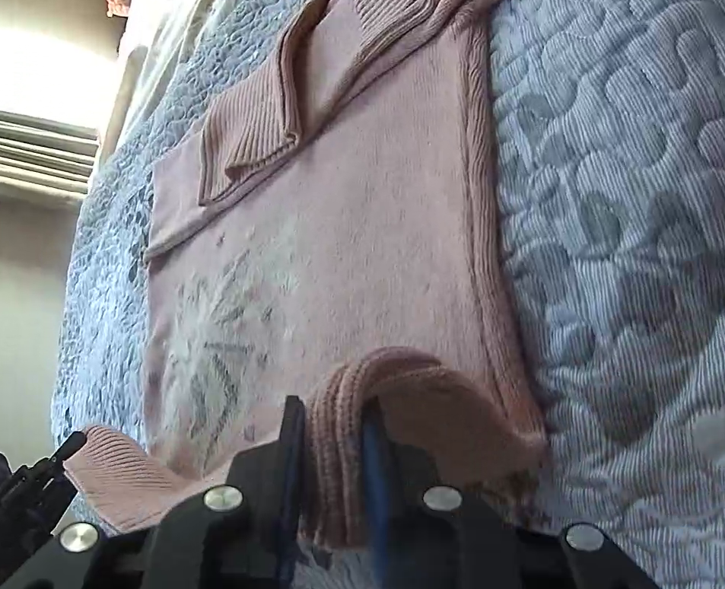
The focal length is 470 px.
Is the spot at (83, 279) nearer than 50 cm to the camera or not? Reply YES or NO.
NO

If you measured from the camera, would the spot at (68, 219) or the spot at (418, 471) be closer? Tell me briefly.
The spot at (418, 471) is in front.

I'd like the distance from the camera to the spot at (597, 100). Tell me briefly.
About 16.0 cm from the camera.

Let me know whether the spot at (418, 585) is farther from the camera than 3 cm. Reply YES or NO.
YES

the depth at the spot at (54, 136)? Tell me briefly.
131.4 cm, roughly.

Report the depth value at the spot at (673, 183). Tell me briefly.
Depth: 13.5 cm.

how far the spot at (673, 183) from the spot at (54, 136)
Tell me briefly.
Estimated: 175.1 cm.

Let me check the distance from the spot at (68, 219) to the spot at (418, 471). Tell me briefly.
Approximately 172.0 cm.

